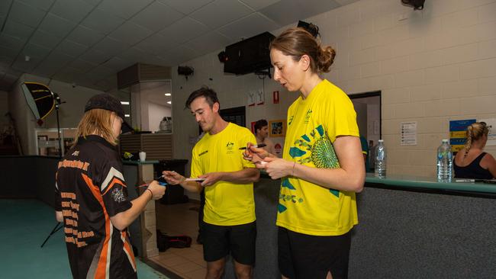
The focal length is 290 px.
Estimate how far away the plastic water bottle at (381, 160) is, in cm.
193.8
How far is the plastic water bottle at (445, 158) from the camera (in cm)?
184.2
